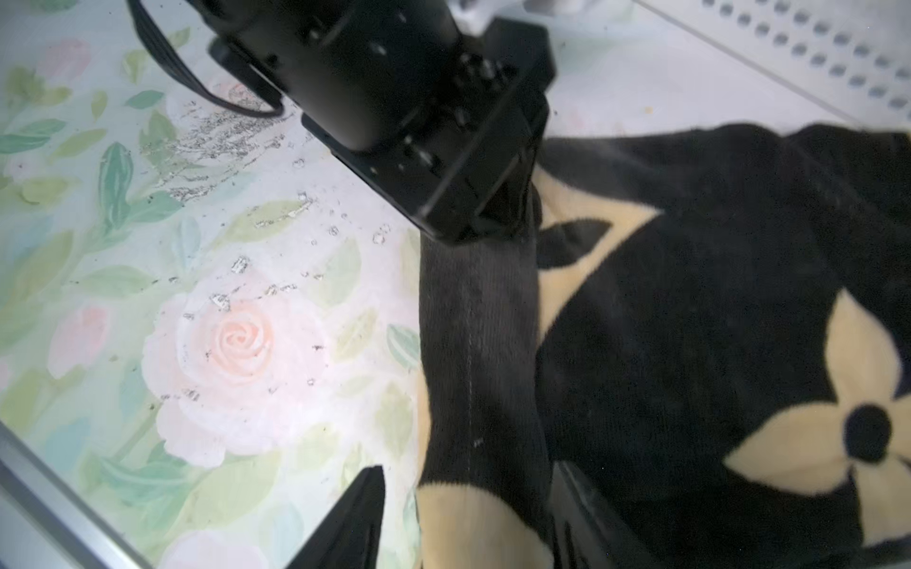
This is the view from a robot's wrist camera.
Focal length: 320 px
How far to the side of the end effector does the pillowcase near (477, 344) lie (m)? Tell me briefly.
Just about 0.010 m to the right.
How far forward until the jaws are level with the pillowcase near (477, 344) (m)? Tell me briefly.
The pillowcase near (477, 344): 0.082 m.
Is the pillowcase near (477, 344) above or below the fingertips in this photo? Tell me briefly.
In the photo, the pillowcase near (477, 344) is above the fingertips.
